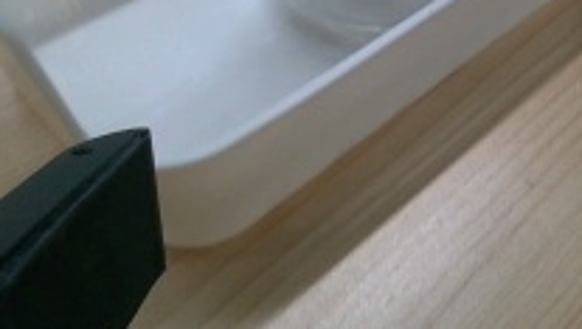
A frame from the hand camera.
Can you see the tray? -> Yes.
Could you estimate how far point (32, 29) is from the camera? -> 9.3 inches.
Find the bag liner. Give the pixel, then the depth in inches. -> Bag liner not found.
